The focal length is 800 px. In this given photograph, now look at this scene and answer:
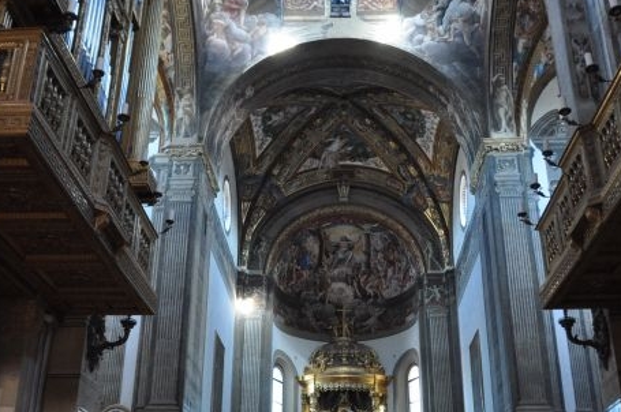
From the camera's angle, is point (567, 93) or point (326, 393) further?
point (326, 393)

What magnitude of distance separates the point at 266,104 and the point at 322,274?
10.4 meters

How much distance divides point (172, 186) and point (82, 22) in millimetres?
8935

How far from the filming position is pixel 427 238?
2784 centimetres

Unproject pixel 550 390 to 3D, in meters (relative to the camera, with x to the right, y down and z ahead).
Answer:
(5.09, 3.92, 16.88)

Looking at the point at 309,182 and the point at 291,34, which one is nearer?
the point at 291,34

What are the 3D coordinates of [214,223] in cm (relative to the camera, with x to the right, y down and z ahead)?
(-259, 46, 2184)

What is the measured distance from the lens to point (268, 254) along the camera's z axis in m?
28.0

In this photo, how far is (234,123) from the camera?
21.5 m

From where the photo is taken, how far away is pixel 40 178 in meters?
8.04

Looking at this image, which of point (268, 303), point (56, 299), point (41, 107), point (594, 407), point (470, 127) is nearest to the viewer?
point (41, 107)

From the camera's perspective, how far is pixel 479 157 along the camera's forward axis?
19857 millimetres

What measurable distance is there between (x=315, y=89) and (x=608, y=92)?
54.0 feet

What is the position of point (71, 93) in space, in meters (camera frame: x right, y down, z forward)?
(-2.57, -1.21, 8.68)

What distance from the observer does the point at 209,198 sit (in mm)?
20492

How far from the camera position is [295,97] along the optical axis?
25.0 m

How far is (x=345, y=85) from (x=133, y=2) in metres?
12.0

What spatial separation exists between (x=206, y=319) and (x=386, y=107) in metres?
9.27

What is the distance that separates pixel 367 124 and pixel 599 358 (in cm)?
1555

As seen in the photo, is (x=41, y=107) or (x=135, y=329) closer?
(x=41, y=107)

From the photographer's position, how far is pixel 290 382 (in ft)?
97.2

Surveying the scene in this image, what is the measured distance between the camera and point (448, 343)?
26478mm

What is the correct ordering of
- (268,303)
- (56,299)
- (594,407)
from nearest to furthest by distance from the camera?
(56,299), (594,407), (268,303)
